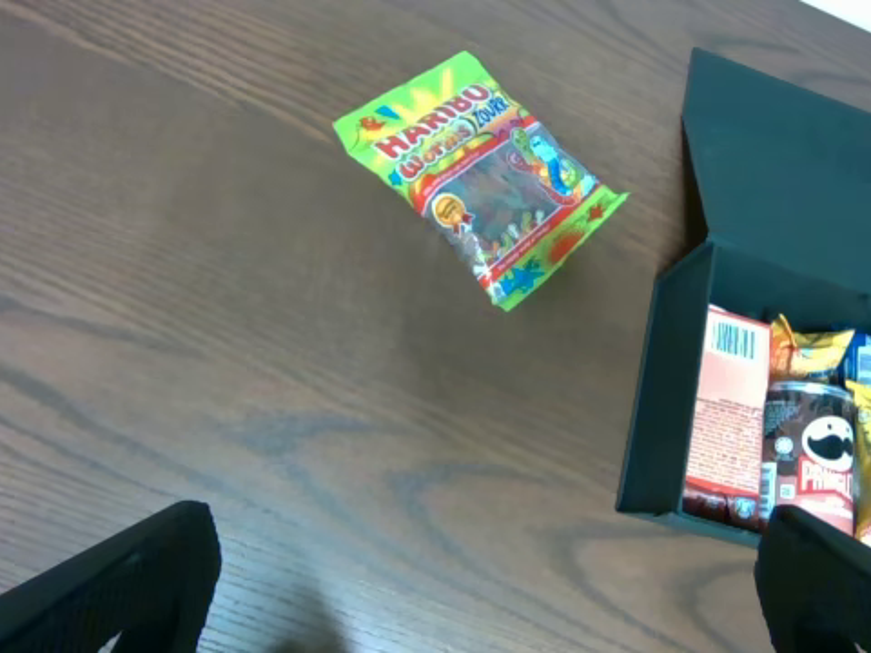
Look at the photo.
Question: Work out how far the gripper fingertips are from the box at <812, 254>. I need it in millimetres. A rough figure will do. Reply in plain English.
Answer: Distance from the fingertips to the box at <812, 254>: 398 mm.

